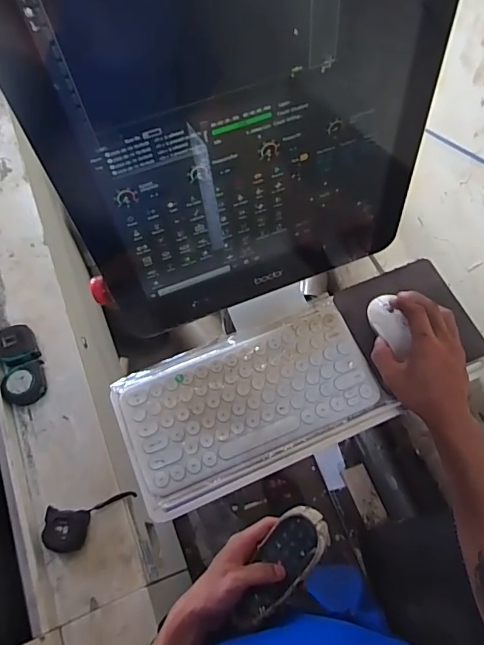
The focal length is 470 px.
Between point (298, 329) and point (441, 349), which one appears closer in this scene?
point (441, 349)

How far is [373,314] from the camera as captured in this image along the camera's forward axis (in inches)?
22.97

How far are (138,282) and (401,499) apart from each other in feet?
4.297

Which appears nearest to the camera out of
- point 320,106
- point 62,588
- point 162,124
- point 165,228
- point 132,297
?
point 162,124

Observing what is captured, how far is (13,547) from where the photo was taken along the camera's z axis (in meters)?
0.814

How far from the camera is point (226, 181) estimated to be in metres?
0.400

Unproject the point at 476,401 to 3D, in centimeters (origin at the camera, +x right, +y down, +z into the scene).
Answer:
(55.6, 18.7, 110.1)

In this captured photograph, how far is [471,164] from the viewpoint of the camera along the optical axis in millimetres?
846

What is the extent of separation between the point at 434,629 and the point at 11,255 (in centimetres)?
136.5

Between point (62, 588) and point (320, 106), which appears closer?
point (320, 106)

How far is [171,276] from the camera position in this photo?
1.546 feet

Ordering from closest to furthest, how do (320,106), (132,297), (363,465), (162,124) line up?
(162,124)
(320,106)
(132,297)
(363,465)

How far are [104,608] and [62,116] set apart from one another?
755 mm

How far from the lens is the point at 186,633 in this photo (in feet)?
1.608

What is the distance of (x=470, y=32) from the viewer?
2.443 ft

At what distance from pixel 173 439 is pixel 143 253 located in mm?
219

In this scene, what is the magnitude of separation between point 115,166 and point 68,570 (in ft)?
2.337

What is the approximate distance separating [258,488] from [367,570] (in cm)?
41.1

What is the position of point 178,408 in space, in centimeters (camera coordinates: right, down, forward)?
(-7.3, 10.0, 53.6)

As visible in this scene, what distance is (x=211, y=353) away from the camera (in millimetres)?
569

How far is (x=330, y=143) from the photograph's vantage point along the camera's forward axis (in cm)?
41.0

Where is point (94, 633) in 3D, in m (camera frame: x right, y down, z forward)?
(-0.233, 0.491, 0.735)

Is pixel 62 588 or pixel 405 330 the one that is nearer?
pixel 405 330
